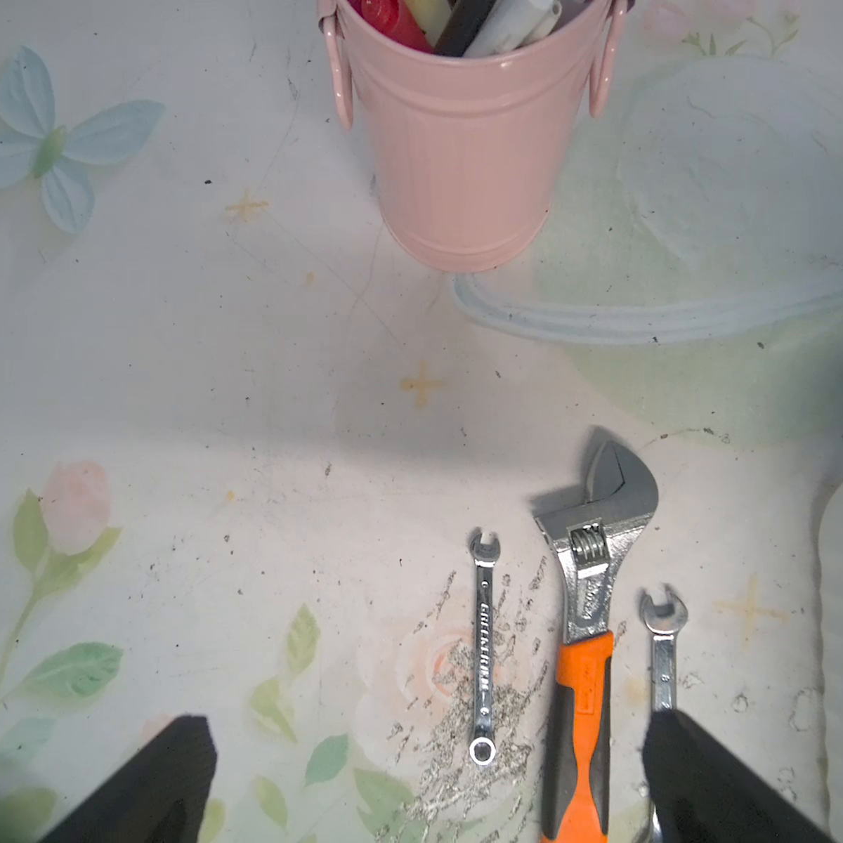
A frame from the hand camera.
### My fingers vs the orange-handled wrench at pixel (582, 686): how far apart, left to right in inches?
right: 2.7

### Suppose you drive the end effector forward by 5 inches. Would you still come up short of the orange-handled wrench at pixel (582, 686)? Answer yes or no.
no

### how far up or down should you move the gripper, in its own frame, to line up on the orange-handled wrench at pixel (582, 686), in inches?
down: 3.7

